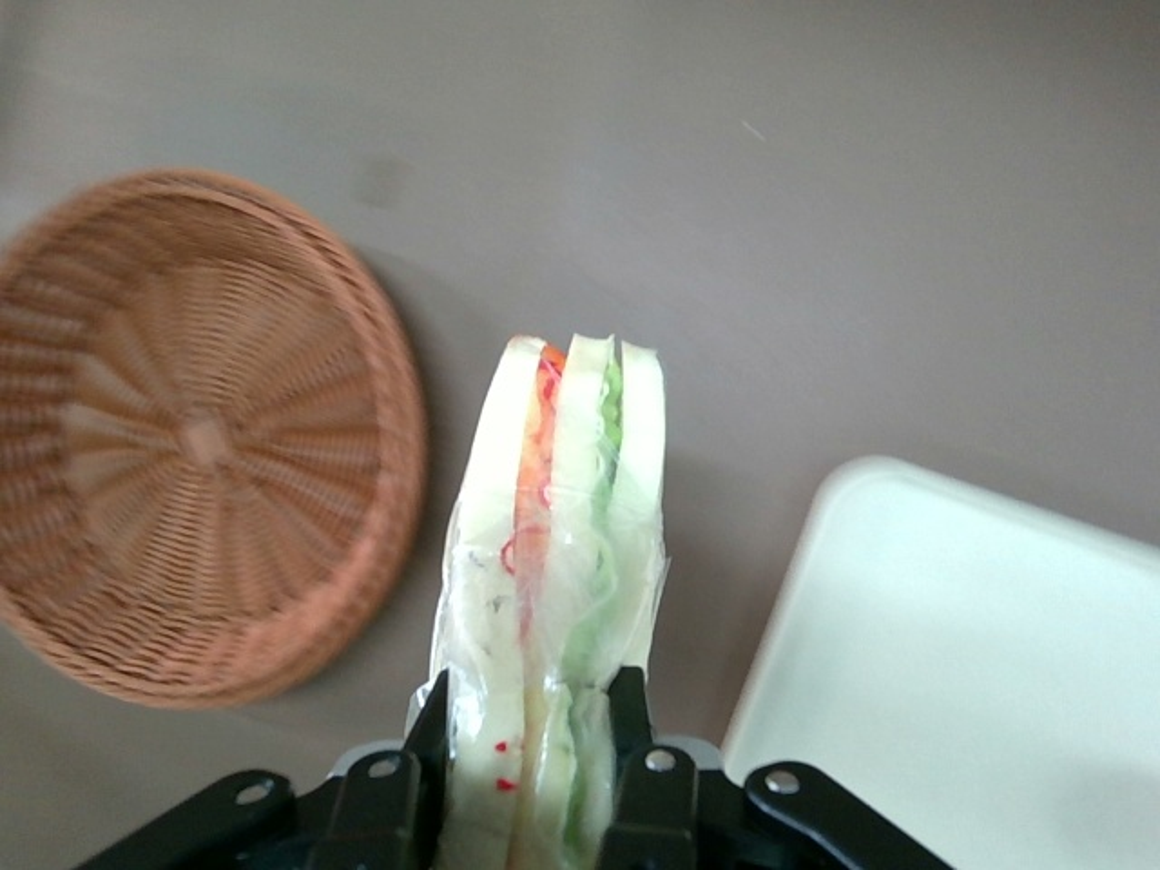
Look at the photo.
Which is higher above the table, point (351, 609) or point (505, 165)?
point (351, 609)
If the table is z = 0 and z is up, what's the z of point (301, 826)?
around 30.4 centimetres
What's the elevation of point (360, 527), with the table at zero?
around 1.6 centimetres
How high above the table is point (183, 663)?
around 3.4 centimetres
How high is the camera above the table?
around 39.5 centimetres
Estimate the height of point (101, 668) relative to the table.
around 4.8 centimetres
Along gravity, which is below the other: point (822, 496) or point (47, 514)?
point (822, 496)
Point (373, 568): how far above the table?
around 5.5 centimetres
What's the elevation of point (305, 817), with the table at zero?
around 30.3 centimetres
